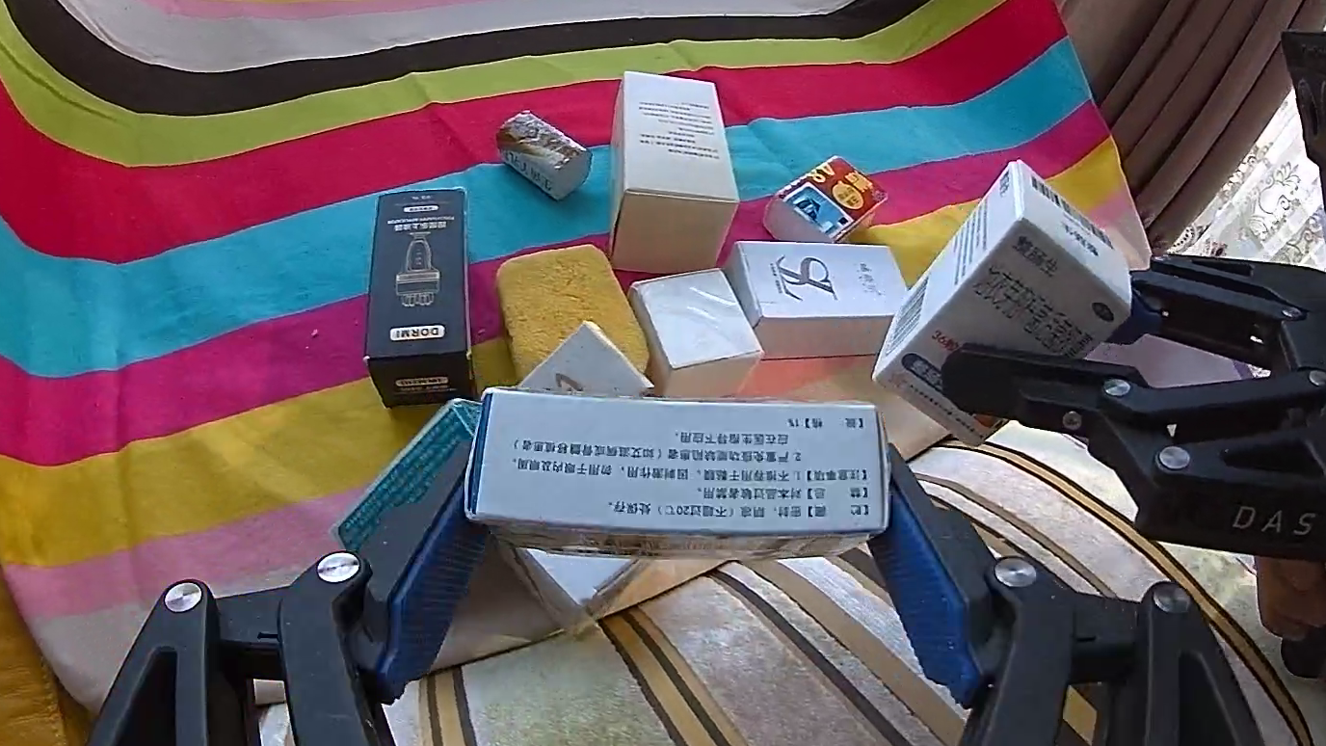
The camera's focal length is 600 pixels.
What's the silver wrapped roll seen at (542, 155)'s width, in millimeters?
30
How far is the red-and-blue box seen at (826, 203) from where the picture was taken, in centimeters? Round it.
30
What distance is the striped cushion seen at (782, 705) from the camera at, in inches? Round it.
5
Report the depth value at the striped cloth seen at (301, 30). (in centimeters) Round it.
34
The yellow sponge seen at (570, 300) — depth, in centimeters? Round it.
23
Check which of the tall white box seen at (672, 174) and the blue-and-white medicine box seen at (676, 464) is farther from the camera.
tall white box
